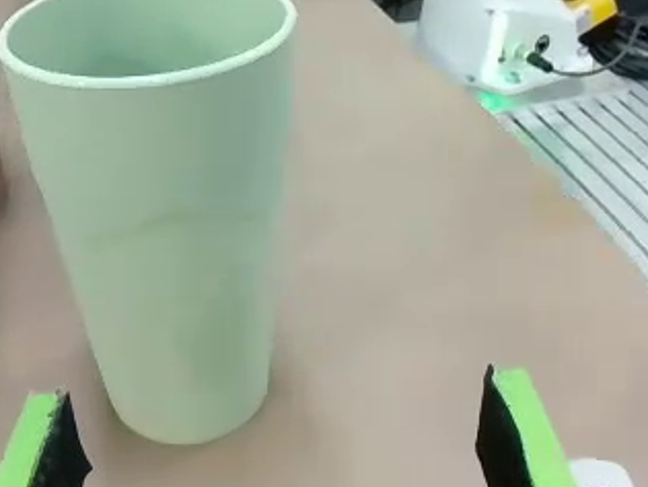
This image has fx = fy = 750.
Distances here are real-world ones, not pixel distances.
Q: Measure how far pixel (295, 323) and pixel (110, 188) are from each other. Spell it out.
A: sixteen centimetres
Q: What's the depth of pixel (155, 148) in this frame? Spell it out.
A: eighteen centimetres
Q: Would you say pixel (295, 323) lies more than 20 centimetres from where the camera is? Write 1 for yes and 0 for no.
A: 1
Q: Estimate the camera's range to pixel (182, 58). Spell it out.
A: twenty-five centimetres
